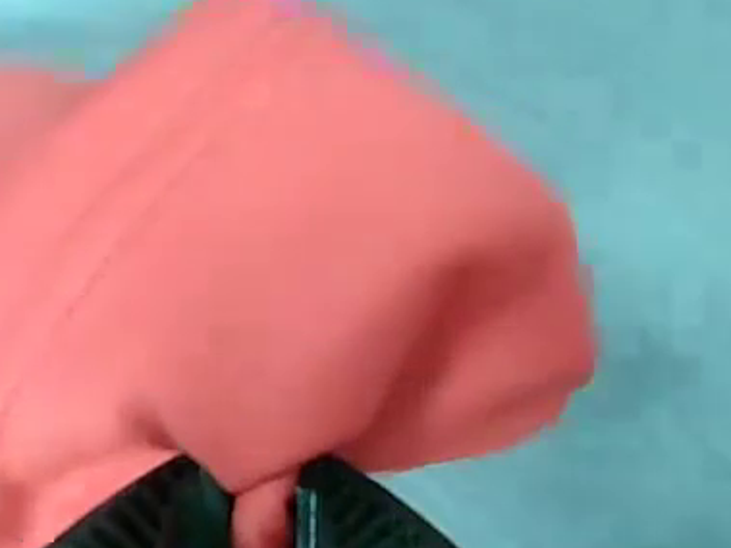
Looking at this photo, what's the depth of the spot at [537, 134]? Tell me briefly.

Depth: 23.6 cm.

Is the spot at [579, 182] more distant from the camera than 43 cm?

no

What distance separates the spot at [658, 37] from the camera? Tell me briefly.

23.4 cm or so.

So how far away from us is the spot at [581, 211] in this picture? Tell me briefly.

Maybe 23.9 cm.

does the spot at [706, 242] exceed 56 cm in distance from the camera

no

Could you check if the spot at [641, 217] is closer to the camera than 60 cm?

yes

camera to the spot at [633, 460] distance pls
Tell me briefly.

Somewhere near 25.0 cm.

